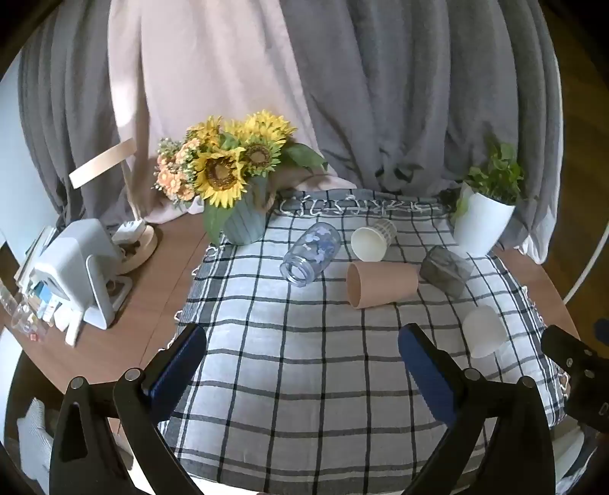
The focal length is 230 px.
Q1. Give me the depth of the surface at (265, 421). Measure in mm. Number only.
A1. 242

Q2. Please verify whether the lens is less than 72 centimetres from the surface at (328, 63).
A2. yes

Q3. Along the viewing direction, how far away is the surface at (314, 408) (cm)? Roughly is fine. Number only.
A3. 26

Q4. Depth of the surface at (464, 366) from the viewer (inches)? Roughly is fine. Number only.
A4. 11

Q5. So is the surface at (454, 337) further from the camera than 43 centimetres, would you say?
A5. no

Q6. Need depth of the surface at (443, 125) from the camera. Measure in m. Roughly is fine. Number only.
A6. 0.39

